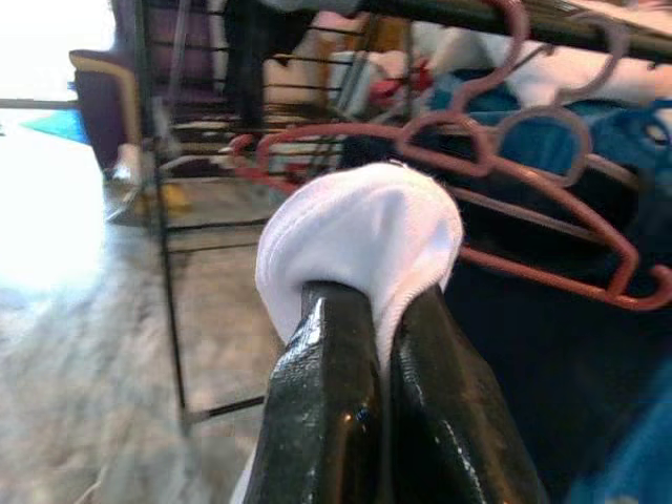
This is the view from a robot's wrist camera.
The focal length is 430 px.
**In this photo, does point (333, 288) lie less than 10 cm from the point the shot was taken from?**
yes

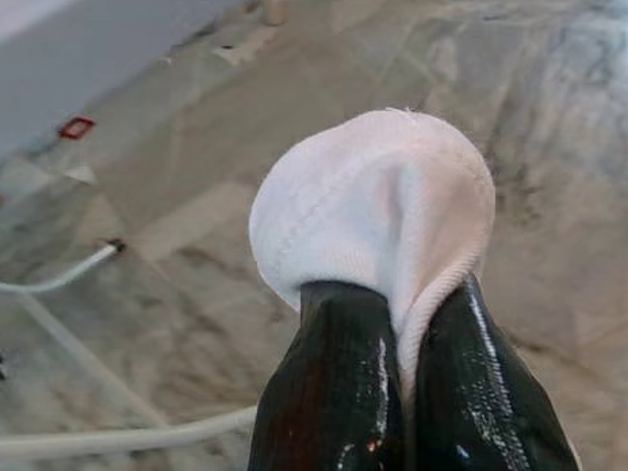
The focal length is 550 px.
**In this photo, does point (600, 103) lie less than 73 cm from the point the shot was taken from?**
no

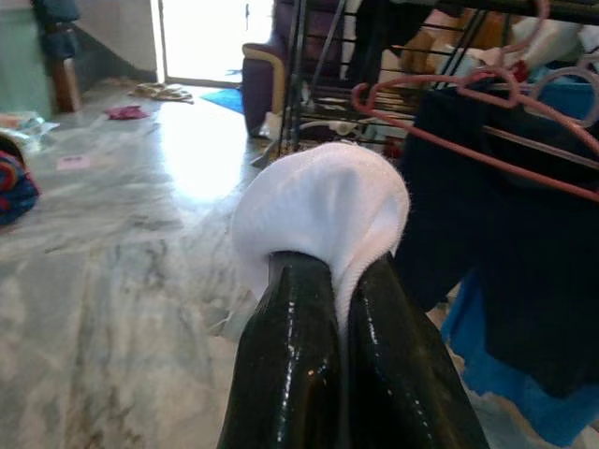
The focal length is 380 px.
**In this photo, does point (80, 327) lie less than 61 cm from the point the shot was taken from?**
no

